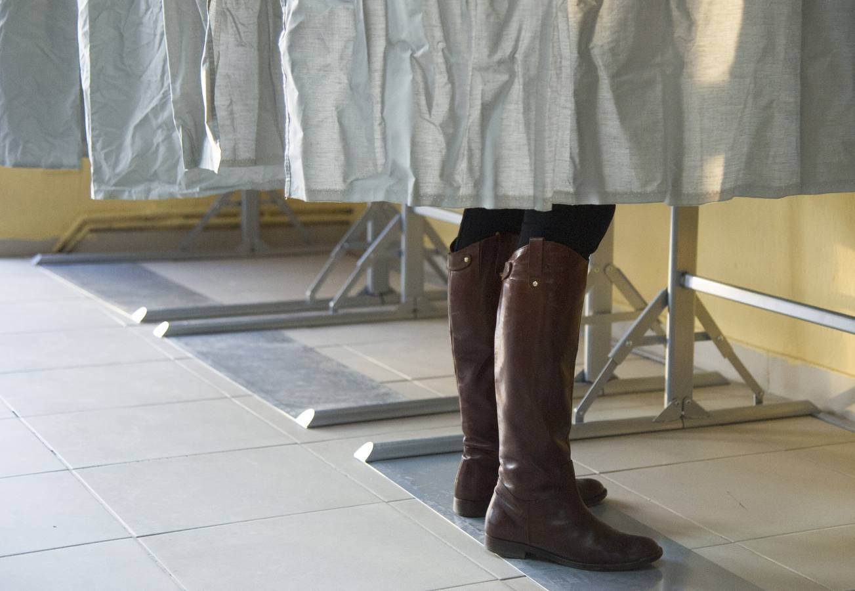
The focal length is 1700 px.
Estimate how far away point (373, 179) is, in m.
1.985
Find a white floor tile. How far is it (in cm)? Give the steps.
Position in the image: (222, 489)
Edges: (96, 492), (373, 494)
Apparent span = √((373 − 96)² + (494 − 492)²) = 277 px
Physical span ≈ 41.6 cm
Distance from the camera = focal length × physical span / apparent span = 1700 × 41.6 / 277 = 255.3 cm
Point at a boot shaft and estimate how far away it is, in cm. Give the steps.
Position in the image: (538, 366)
Edges: (530, 497), (543, 240)
Apparent span = √((543 − 530)² + (497 − 240)²) = 257 px
Physical span ≈ 33.6 cm
Distance from the camera = focal length × physical span / apparent span = 1700 × 33.6 / 257 = 222.3 cm
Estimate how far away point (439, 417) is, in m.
2.953
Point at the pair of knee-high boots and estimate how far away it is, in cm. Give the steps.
Position in the image: (527, 404)
Edges: (496, 232), (555, 561)
Apparent span = √((555 − 496)² + (561 − 232)²) = 334 px
Physical span ≈ 44.0 cm
Distance from the camera = focal length × physical span / apparent span = 1700 × 44.0 / 334 = 224.0 cm
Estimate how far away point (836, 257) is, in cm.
299.5
